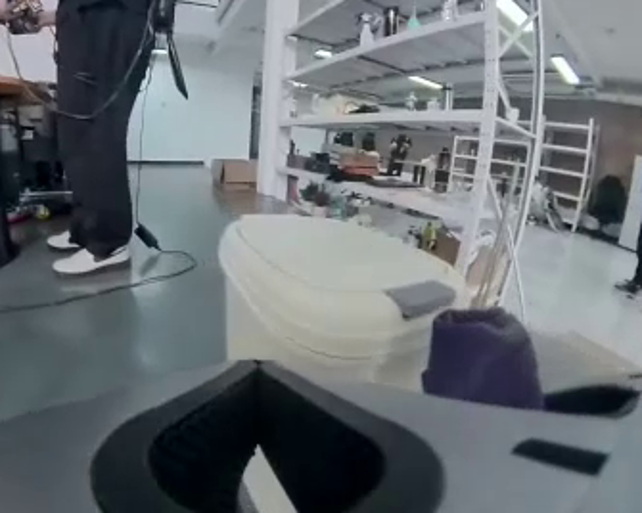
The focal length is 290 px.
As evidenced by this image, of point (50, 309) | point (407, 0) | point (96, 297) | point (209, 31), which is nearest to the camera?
point (50, 309)

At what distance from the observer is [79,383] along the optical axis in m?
0.48

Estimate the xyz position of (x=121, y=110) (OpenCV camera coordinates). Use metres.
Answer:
(-0.672, -0.503, 0.758)

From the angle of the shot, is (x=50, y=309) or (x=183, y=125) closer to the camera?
(x=50, y=309)

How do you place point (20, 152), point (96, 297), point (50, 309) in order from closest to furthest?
1. point (50, 309)
2. point (96, 297)
3. point (20, 152)

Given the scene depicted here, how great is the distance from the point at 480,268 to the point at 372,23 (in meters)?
1.59

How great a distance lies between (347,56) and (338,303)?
1.91 m

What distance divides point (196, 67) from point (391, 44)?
480.1cm

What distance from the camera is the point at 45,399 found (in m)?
0.41

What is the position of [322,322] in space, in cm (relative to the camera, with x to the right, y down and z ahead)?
(0.2, 4.7, 20.9)

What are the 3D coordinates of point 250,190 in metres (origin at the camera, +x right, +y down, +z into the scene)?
(-0.721, -0.682, 2.865)

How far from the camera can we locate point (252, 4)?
276.6cm

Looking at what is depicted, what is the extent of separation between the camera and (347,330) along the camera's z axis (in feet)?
0.68

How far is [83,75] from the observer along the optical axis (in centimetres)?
60.2

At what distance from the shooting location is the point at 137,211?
1.72m

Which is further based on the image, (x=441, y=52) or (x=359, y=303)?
(x=441, y=52)

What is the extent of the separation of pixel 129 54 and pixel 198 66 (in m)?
5.05

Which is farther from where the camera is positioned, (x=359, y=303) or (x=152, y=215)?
(x=152, y=215)

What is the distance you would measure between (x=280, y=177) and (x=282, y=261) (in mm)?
2548

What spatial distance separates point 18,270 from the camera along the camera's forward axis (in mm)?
759

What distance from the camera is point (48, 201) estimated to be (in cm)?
118.1

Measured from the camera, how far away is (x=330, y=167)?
2156 millimetres

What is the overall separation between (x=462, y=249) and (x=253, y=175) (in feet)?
7.18
